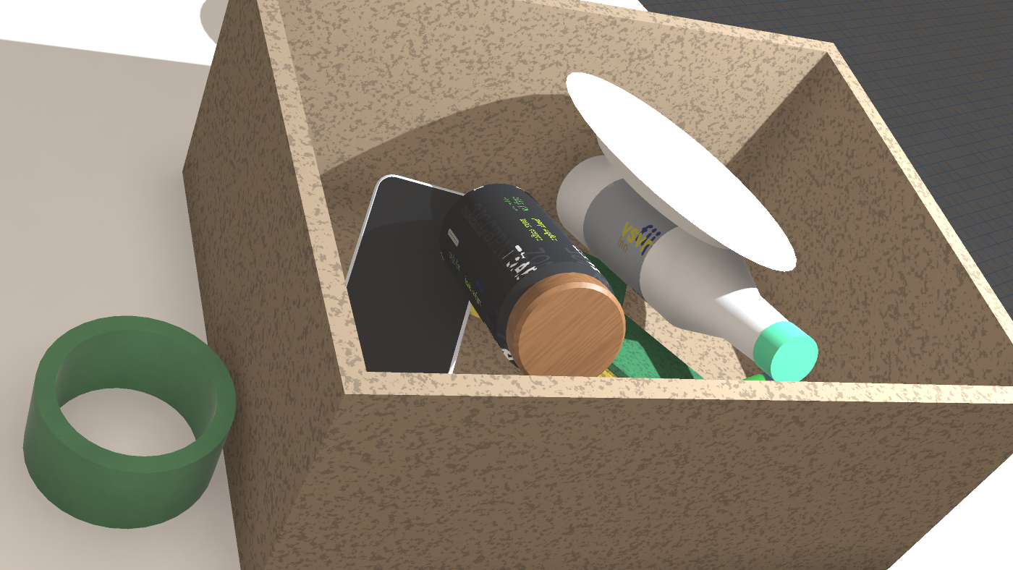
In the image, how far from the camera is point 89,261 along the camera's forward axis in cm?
72.5

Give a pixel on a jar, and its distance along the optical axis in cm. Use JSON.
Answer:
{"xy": [531, 284], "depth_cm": 60.6}

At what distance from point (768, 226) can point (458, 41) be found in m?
0.219

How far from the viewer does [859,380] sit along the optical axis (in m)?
0.807

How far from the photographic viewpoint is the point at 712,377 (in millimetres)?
849

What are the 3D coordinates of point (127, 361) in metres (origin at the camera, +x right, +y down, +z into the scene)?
(-0.194, 0.039, 0.661)

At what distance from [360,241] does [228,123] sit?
97mm

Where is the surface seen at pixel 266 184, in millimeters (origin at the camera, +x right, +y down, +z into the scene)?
(-116, -49, 624)

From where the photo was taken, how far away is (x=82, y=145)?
30.88 inches

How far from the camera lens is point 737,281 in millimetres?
730

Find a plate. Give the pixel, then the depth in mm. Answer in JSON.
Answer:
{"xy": [679, 174], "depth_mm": 786}

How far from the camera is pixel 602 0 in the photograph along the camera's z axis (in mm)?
1136

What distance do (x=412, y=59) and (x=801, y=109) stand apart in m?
0.277

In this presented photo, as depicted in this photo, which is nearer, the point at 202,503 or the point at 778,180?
the point at 202,503

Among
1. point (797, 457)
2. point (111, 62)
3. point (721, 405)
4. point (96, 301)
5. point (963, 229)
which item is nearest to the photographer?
point (721, 405)

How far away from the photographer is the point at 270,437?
0.595 m

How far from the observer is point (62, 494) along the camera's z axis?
0.609 m

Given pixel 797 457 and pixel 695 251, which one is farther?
pixel 695 251

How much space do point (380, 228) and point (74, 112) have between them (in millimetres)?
222
